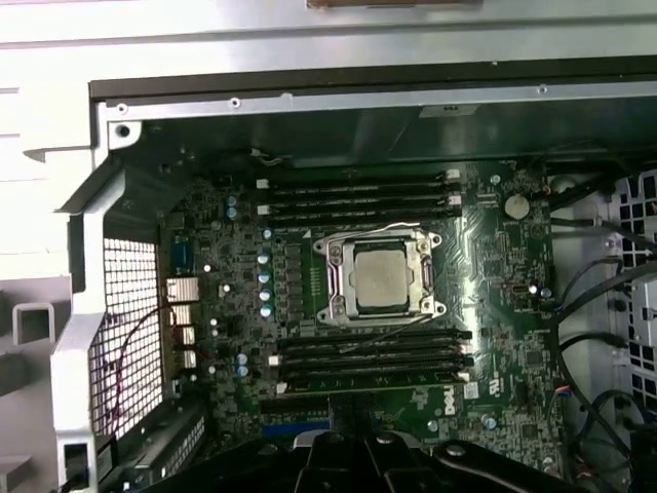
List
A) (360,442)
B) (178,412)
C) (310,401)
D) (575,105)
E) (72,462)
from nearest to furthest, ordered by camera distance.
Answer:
(360,442) < (72,462) < (575,105) < (178,412) < (310,401)

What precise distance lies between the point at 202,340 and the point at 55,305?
0.364ft

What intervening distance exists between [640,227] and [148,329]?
1.230 feet

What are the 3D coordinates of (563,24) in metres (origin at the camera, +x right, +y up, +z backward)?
(0.210, 0.201, -0.357)

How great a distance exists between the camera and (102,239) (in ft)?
0.63

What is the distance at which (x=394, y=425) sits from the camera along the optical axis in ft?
1.06

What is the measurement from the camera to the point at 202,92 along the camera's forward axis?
17.8 centimetres

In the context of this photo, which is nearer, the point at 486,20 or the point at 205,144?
the point at 205,144

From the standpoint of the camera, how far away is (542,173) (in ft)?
1.09

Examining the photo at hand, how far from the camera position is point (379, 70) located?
17.8cm

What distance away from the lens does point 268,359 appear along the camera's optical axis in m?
0.32

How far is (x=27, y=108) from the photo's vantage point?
17.7cm

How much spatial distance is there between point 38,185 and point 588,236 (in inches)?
18.64

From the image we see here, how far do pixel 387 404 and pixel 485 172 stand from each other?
0.666 ft

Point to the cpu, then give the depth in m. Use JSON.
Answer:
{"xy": [377, 278], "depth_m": 0.319}

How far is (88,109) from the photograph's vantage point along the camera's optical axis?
176mm

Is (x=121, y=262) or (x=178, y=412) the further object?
(x=178, y=412)

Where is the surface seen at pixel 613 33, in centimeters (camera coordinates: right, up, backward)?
(25.4, 19.2, -35.7)
